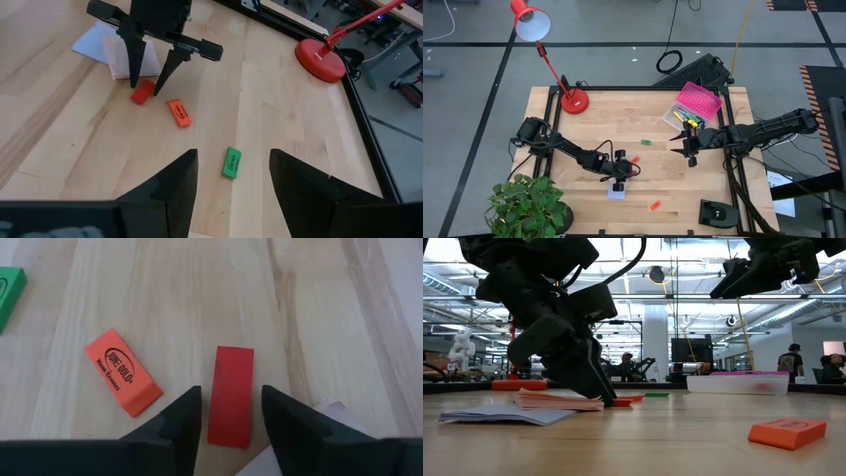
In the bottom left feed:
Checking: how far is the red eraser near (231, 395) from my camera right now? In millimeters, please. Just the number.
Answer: 109
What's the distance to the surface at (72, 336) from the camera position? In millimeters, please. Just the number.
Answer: 132
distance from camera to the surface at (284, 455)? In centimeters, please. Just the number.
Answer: 8
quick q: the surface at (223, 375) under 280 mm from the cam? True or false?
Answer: True.
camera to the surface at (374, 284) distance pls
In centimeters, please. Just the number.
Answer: 13
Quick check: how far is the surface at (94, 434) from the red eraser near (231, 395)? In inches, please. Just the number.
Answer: 3
